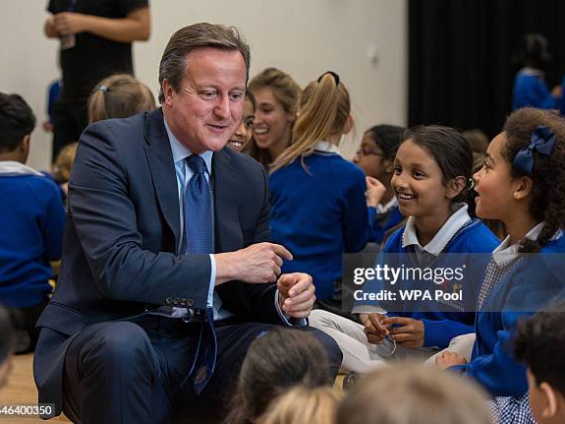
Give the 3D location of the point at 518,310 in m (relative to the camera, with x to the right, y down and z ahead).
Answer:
(0.57, 0.24, 2.37)

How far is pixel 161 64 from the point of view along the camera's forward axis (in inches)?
102

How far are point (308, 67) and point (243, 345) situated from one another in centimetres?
547

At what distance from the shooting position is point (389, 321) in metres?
2.90

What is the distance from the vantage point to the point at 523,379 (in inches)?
91.5

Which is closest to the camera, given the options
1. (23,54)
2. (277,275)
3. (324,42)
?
(277,275)

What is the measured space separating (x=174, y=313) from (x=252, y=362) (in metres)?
0.66

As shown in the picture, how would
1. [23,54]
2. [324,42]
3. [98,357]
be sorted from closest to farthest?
[98,357]
[23,54]
[324,42]

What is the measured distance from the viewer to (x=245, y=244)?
2647 millimetres

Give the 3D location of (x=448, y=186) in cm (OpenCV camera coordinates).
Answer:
(54, -8, 315)

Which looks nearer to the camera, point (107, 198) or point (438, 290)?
point (107, 198)

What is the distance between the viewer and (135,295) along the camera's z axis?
2295 mm

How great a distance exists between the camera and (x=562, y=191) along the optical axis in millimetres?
2553

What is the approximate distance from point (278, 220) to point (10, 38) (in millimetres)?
2767

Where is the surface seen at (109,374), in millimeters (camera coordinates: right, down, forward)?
(-382, 358, 2156)

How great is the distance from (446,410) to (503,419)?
3.96ft

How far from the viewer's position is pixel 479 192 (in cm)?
272

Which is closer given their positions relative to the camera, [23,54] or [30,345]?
[30,345]

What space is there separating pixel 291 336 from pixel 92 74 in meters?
3.02

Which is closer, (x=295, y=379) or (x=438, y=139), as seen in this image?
(x=295, y=379)

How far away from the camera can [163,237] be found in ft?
8.08

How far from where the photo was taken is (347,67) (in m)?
8.20

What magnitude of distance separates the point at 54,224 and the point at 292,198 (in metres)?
0.99
